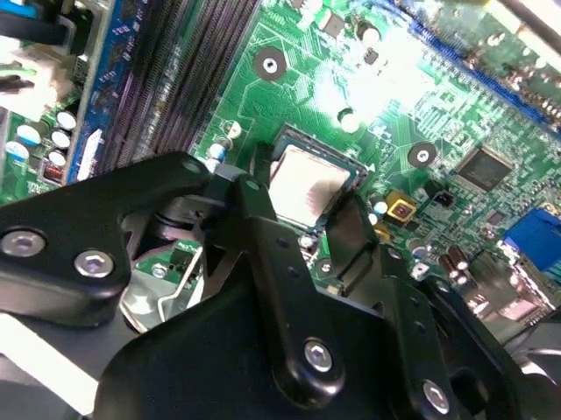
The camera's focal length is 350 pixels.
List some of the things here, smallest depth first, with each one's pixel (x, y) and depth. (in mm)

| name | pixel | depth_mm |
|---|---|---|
| green circuit board | [490, 38] | 69 |
| green circuit board | [350, 77] | 130 |
| green circuit board | [20, 181] | 152 |

